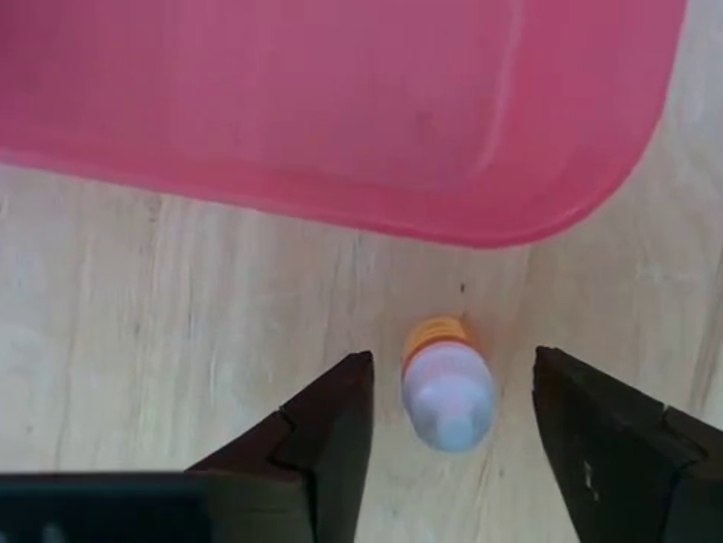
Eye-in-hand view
How far the fingers are from the bottle at (449,391)? No need to be exact. -> 20 mm.
